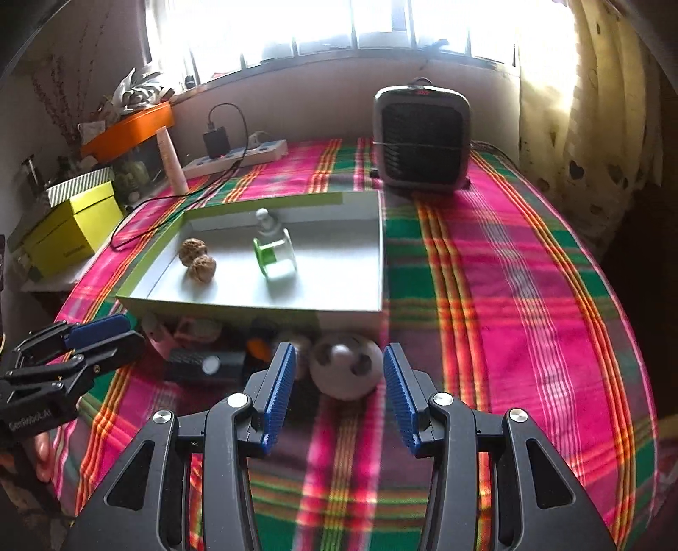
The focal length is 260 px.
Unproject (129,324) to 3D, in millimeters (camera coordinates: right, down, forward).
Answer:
(-161, 31, 154)

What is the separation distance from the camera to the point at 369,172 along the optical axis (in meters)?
0.36

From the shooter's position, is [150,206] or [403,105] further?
[150,206]

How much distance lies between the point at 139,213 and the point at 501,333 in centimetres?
61.6

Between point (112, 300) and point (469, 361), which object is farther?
point (112, 300)

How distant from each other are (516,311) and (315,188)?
0.933 ft

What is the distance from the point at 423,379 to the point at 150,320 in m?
0.21

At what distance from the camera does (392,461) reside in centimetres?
11.5

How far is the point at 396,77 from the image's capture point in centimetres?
44.2

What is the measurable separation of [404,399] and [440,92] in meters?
0.30

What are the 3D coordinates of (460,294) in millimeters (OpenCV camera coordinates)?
(97, 7, 188)

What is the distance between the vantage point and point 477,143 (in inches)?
18.13

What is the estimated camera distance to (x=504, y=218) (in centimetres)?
25.5

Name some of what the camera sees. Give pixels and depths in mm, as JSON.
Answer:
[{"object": "plaid worktop", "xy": [509, 276], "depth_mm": 194}, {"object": "grey ball", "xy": [345, 371], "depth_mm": 141}]

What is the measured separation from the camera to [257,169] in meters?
0.44

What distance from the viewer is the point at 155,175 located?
0.52m

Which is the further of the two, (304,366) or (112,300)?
(112,300)

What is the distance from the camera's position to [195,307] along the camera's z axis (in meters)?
0.17
